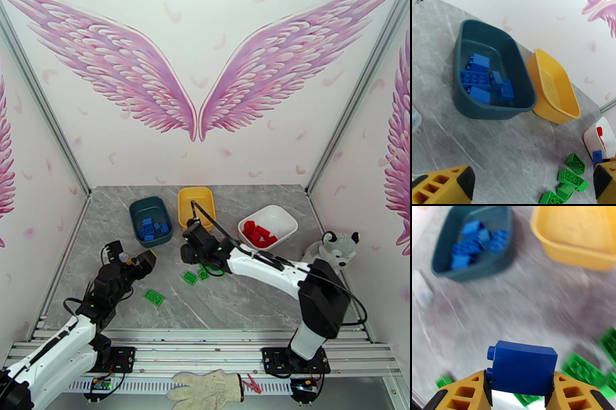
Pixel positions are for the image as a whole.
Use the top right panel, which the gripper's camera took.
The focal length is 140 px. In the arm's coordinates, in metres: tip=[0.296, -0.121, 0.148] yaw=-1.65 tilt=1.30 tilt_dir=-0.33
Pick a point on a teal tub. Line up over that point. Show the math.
Teal tub: pixel (488, 112)
Going straight down, the gripper lands at: (472, 184)
Offset right in the image ≈ -0.011 m (as if seen from straight overhead; perspective puts the point's pixel right of the landing spot)
Offset up in the image ≈ 0.105 m
Image right, in the arm's axes = (cos(yaw), sin(yaw)) = (cos(-1.65), sin(-1.65)) = (-0.079, -0.997)
Image up, in the arm's axes = (-sin(yaw), cos(yaw)) = (0.997, -0.079)
Move = offset right · image right + offset up · image up = -0.011 · (-0.079, -0.997) + 0.105 · (0.997, -0.079) = (0.106, 0.003) m
Target = tip + move = (0.296, -0.121) + (0.106, 0.003) = (0.402, -0.118) m
Distance to move = √(0.106² + 0.003²) = 0.106 m
Lined up before moving (within 0.02 m)? 0.106 ≥ 0.02, so no
